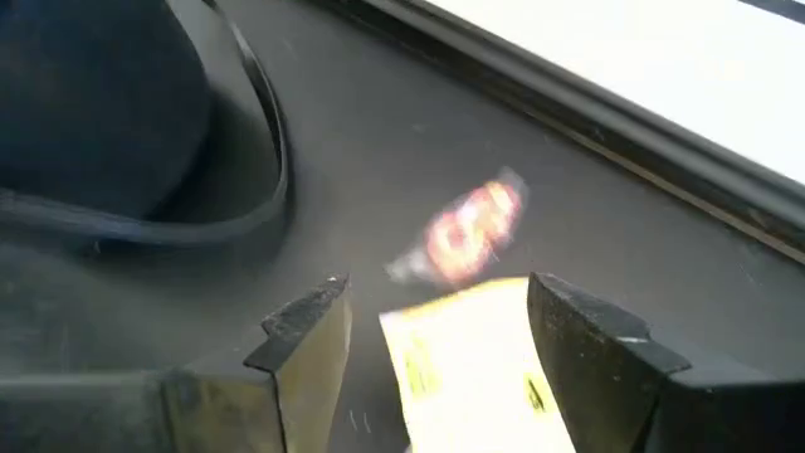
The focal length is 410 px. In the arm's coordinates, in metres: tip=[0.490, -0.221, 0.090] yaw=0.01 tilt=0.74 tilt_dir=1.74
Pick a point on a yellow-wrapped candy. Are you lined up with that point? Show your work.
Yellow-wrapped candy: pixel (472, 365)
Going straight down, the gripper lands at: (450, 328)
Offset right in the image: about 0.008 m
Offset up in the image: about -0.016 m
Image right, in the arm's axes = (cos(yaw), sin(yaw)) = (cos(0.01), sin(0.01)) = (1.000, 0.010)
Image up, in the arm's axes = (-sin(yaw), cos(yaw)) = (-0.010, 1.000)
Move = offset right * image right + offset up * image up = 0.008 * (1.000, 0.010) + (-0.016) * (-0.010, 1.000) = (0.008, -0.016) m
Target = tip + move = (0.490, -0.221) + (0.008, -0.016) = (0.498, -0.237) m
Length of the move = sqrt(0.008^2 + (-0.016)^2) = 0.018 m
Lined up (within 0.02 m)? 0.018 < 0.02, so yes
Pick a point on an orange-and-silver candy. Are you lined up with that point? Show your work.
Orange-and-silver candy: pixel (466, 233)
Going straight down, the gripper lands at: (450, 328)
Offset right in the image: about 0.009 m
Offset up in the image: about 0.047 m
Image right, in the arm's axes = (cos(yaw), sin(yaw)) = (cos(0.01), sin(0.01)) = (1.000, 0.010)
Image up, in the arm's axes = (-sin(yaw), cos(yaw)) = (-0.010, 1.000)
Move = offset right * image right + offset up * image up = 0.009 * (1.000, 0.010) + 0.047 * (-0.010, 1.000) = (0.009, 0.047) m
Target = tip + move = (0.490, -0.221) + (0.009, 0.047) = (0.499, -0.174) m
Length of the move = sqrt(0.009^2 + 0.047^2) = 0.048 m
Lined up (within 0.02 m)? 0.048 >= 0.02, so no
